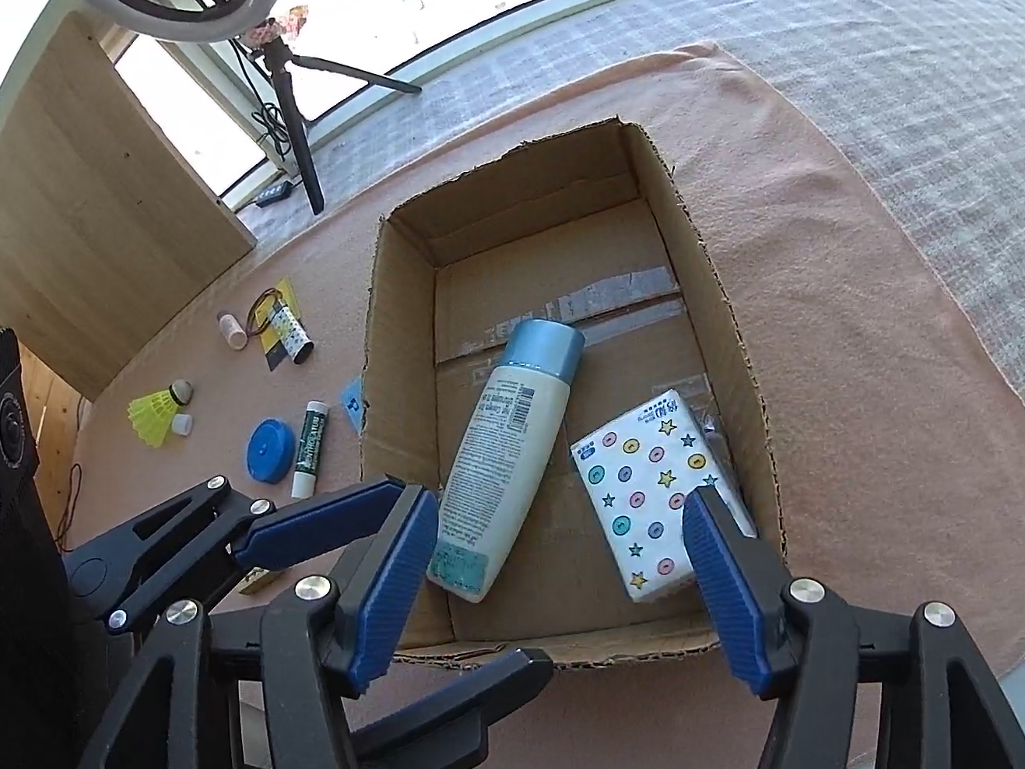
**I need the length of the white lotion bottle. [mm] Tell me briefly.**
It's 138 millimeters long.

**How broad is the white lotion bottle? [mm] Tell me briefly.**
Close to 40 millimeters.

**how far is it the white lotion bottle located at (514, 425) to the pink cloth located at (916, 474)
[mm] Tell me briefly.**
About 188 millimeters, straight-line.

**Work out how far the white lotion bottle is from the camera's viewpoint. [mm] Tell me briefly.**
Around 216 millimeters.

